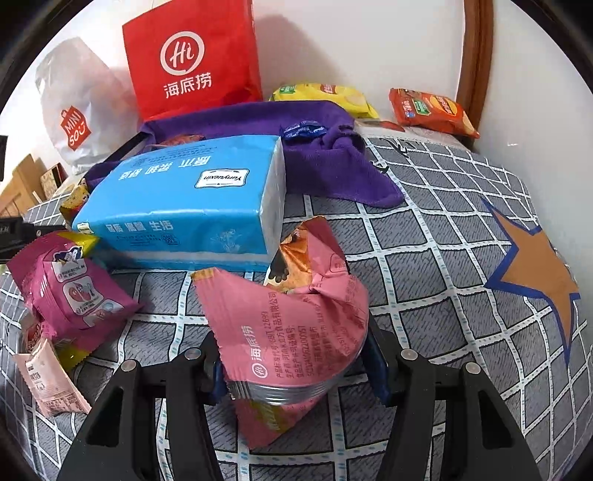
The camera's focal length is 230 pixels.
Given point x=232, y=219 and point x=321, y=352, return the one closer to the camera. Point x=321, y=352 is the nearer one.
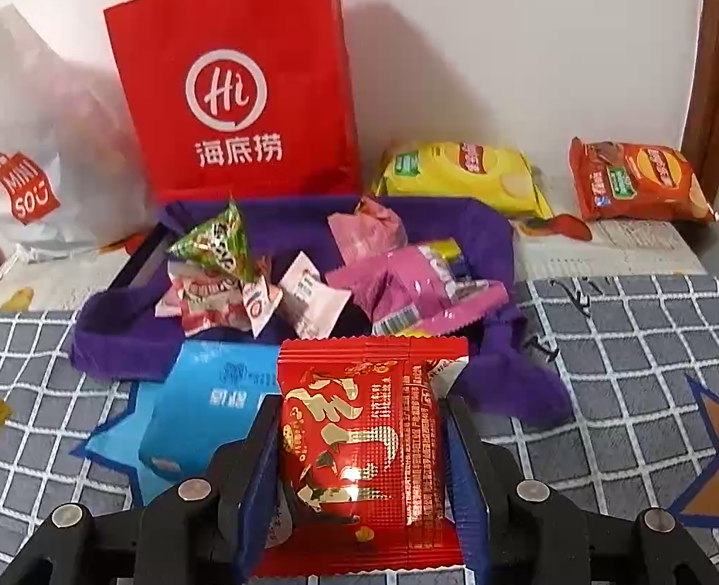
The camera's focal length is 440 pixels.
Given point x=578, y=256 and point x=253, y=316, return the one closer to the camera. Point x=253, y=316 is the nearer one.
